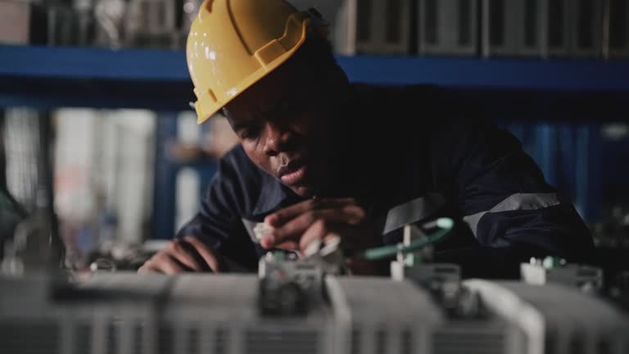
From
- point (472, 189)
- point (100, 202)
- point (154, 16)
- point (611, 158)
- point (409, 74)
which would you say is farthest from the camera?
point (100, 202)

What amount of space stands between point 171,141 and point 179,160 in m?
0.16

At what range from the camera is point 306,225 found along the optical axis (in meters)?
0.97

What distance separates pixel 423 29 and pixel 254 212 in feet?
2.16

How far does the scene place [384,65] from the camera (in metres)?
1.46

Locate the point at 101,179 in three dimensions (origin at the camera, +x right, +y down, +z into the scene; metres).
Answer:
(-2.67, 0.04, 7.44)

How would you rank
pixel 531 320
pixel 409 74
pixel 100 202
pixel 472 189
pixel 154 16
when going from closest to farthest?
pixel 531 320, pixel 472 189, pixel 409 74, pixel 154 16, pixel 100 202

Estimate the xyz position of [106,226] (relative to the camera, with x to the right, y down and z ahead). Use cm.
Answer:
(-188, 45, 537)

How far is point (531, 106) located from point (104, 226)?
450cm

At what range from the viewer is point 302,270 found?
593 millimetres

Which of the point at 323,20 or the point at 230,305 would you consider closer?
the point at 230,305

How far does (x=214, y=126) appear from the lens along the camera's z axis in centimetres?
426

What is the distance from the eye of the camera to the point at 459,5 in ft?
5.21

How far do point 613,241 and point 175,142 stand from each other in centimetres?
284

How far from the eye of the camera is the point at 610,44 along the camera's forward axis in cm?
154

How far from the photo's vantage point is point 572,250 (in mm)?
1025

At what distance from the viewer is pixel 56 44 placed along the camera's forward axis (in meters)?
1.69

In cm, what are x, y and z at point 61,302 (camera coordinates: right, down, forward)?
(-19, 10, 45)

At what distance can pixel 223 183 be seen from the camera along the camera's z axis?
1604 millimetres

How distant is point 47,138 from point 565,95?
214 cm

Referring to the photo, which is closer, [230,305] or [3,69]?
[230,305]

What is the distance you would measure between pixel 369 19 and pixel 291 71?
494 millimetres

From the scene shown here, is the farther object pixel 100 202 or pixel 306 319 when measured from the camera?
pixel 100 202
